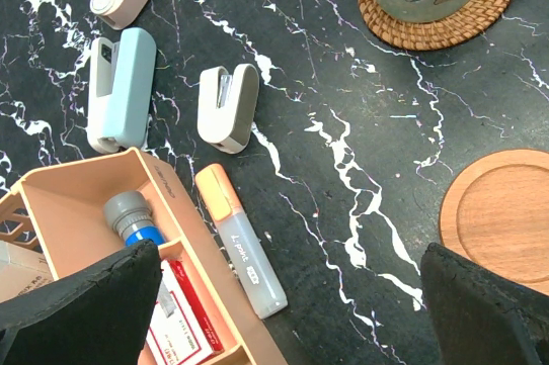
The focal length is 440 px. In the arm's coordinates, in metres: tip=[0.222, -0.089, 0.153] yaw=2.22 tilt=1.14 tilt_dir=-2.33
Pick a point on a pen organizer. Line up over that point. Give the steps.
Pen organizer: pixel (178, 293)
Spot straight below the gripper: (363, 274)
Error right in the image ~ -0.111 m
Error up in the image ~ -0.012 m
Image right, in the arm's axes = (cos(yaw), sin(yaw)) = (cos(2.22), sin(2.22)) = (-0.605, 0.797)
Image up, in the arm's axes = (-sin(yaw), cos(yaw)) = (-0.797, -0.605)
Move = error right * image right + error up * image up = -0.111 * (-0.605, 0.797) + (-0.012) * (-0.797, -0.605) = (0.077, -0.081) m
New position = tip + move = (0.222, -0.089) + (0.077, -0.081) = (0.299, -0.170) m
Distance to move = sqrt(0.077**2 + (-0.081)**2) = 0.112 m
Already lined up (within 0.02 m)? 0.112 >= 0.02, so no
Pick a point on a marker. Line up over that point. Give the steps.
Marker: pixel (241, 243)
Spot straight below the gripper: (363, 274)
Error right in the image ~ -0.082 m
Error up in the image ~ 0.022 m
Image right, in the arm's axes = (cos(yaw), sin(yaw)) = (cos(2.22), sin(2.22)) = (-0.605, 0.797)
Image up, in the arm's axes = (-sin(yaw), cos(yaw)) = (-0.797, -0.605)
Move = error right * image right + error up * image up = -0.082 * (-0.605, 0.797) + 0.022 * (-0.797, -0.605) = (0.032, -0.079) m
New position = tip + move = (0.222, -0.089) + (0.032, -0.079) = (0.254, -0.168) m
Distance to move = sqrt(0.032**2 + (-0.079)**2) = 0.085 m
Already lined up (within 0.02 m)? 0.085 >= 0.02, so no
